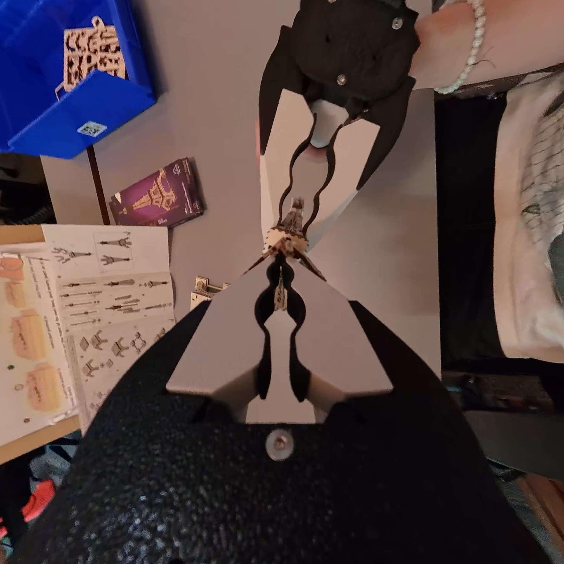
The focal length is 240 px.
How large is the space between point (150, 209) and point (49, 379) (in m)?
0.318

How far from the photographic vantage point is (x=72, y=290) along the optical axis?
37.7 cm

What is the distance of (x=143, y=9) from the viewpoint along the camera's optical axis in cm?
38.0

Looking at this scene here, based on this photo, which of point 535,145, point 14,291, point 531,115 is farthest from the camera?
point 14,291

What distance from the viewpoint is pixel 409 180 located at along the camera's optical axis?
29.3 centimetres

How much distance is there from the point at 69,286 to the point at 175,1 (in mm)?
467

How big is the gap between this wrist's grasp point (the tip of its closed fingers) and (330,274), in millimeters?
210

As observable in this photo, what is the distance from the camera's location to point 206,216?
0.408 meters

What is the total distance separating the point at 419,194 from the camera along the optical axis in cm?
29.2

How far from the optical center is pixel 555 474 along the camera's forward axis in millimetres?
313

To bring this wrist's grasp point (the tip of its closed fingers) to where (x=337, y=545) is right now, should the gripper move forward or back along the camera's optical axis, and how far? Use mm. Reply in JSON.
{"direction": "back", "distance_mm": 115}

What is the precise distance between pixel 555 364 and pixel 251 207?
0.571 meters

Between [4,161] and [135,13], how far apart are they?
2378mm

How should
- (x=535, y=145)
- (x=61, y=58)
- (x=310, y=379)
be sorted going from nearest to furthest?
(x=310, y=379) < (x=535, y=145) < (x=61, y=58)

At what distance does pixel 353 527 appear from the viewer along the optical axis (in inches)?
1.56

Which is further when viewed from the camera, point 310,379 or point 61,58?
point 61,58

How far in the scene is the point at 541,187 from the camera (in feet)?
0.823

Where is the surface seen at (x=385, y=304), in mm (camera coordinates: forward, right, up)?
(330, 144, -31)

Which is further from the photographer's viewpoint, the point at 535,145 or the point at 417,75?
the point at 535,145

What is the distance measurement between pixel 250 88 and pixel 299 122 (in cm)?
26.8

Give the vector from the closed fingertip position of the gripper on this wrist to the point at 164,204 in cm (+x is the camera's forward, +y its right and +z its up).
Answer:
(25.9, -20.4, 12.0)

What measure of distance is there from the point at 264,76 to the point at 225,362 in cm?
16.9

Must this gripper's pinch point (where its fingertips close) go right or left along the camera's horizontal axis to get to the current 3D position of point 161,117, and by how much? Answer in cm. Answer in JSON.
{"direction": "left", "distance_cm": 20.6}

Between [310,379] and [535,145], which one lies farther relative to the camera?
[535,145]

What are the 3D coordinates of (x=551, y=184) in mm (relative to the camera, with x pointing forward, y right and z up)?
(238, 271, 98)

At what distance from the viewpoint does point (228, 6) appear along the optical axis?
1.092 ft

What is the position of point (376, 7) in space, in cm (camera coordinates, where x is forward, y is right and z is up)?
(13.7, 5.4, 15.9)
